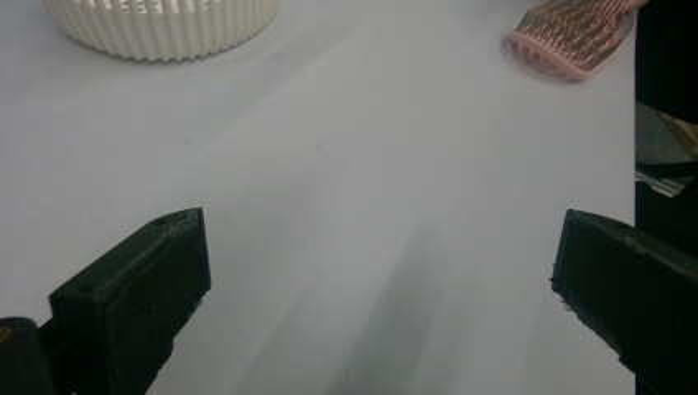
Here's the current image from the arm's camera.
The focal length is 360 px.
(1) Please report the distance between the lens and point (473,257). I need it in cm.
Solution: 17.0
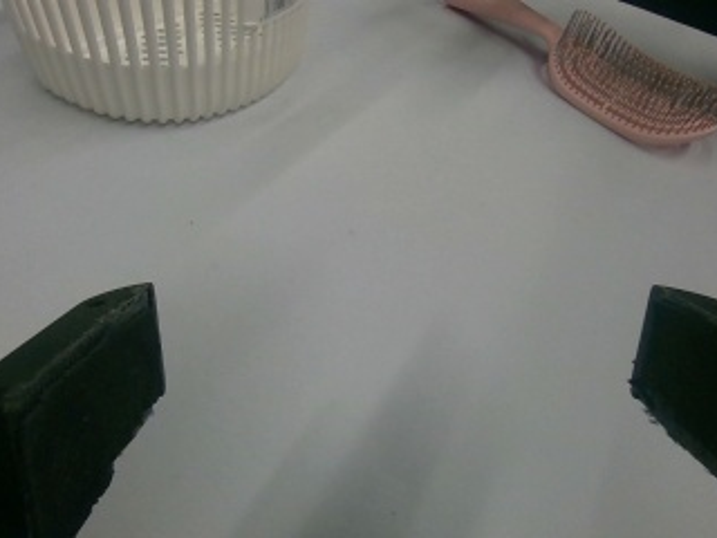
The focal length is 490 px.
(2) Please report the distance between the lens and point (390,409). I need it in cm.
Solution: 16.4
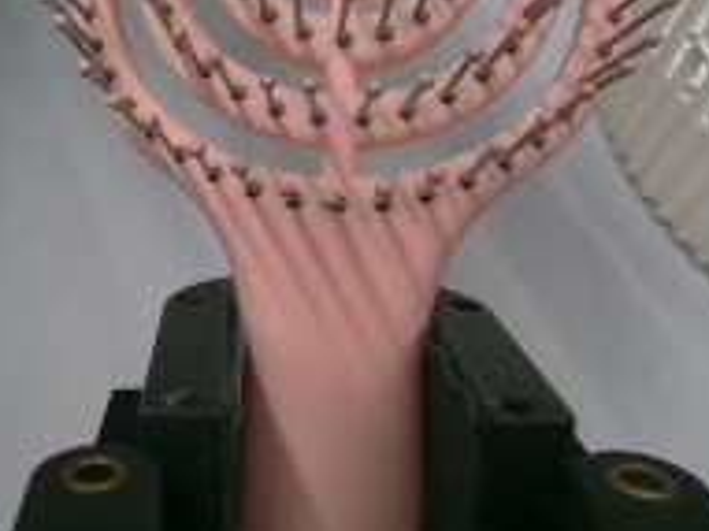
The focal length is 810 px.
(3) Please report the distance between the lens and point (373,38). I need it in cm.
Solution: 9.5
